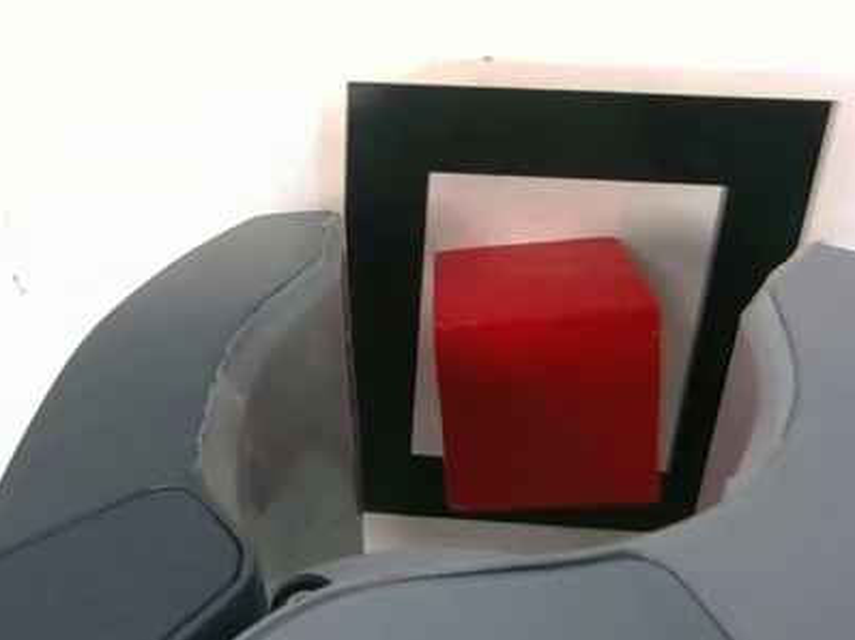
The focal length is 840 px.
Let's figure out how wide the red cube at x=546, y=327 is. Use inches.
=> 1.6 inches
